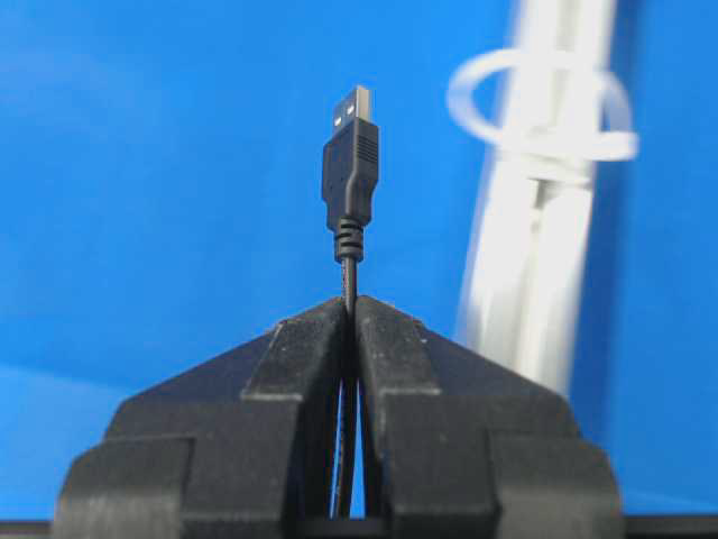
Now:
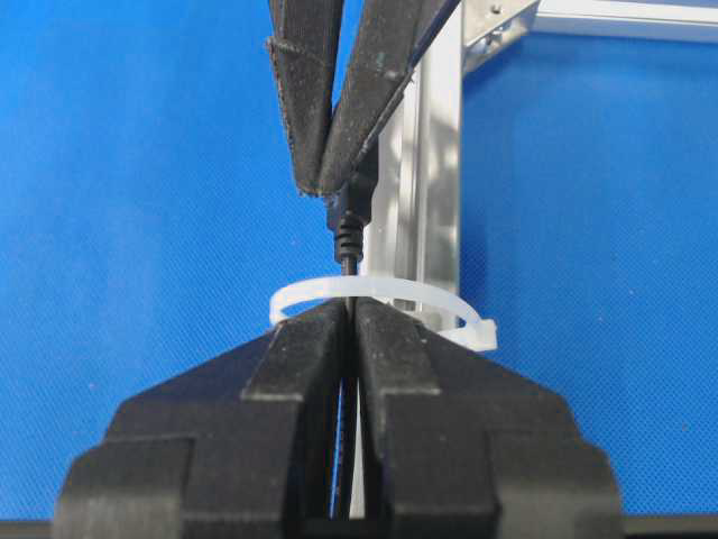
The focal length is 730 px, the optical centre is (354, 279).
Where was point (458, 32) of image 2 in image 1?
out of view
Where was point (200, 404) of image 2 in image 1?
on the gripper
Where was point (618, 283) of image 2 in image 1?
out of view
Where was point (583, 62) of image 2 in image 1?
out of view
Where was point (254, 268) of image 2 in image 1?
[408, 103]
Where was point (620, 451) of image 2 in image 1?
[716, 280]
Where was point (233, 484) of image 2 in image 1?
on the gripper
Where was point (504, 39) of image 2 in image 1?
out of view
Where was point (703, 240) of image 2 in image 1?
out of view
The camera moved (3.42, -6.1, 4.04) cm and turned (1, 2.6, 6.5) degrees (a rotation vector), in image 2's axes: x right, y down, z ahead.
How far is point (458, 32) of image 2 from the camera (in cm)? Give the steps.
Same point in image 1: out of view, so can't triangulate
Depth ≈ 25.3 cm
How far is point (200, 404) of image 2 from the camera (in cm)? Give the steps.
Same point in image 1: it moves with the camera, so can't triangulate
Depth ≈ 9.1 cm
